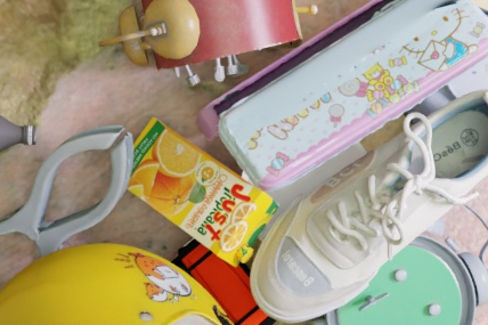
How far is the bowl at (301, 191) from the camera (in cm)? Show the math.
Edges: (256, 235), (364, 148)
True size ≈ 11.3 cm
Size in pixels = √((364 − 256)² + (235 − 148)²) = 139 px
Focal length ≈ 1050 px
Distance = focal length × true size ÷ size in pixels = 1050 × 11.3 ÷ 139 = 85.4 cm
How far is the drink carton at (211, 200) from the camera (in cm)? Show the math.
Edges: (134, 144), (260, 232)
True size ≈ 11.9 cm
Size in pixels = √((260 − 134)² + (232 − 144)²) = 154 px
Distance = focal length × true size ÷ size in pixels = 1050 × 11.9 ÷ 154 = 81.1 cm
